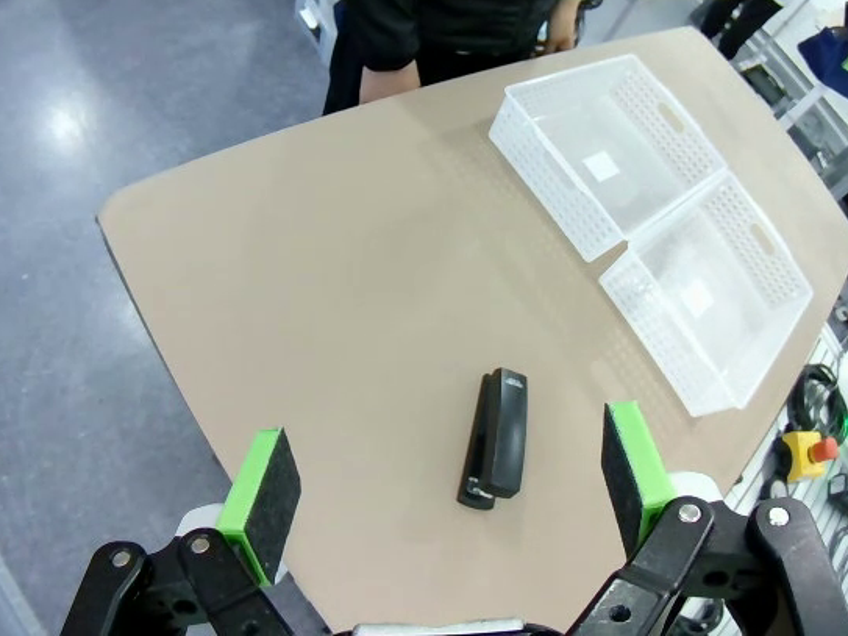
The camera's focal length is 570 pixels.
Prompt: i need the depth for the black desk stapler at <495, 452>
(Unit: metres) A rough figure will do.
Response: 0.42 m from the camera.

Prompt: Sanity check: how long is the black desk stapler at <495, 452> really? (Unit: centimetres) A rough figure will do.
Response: My estimate is 12 cm.

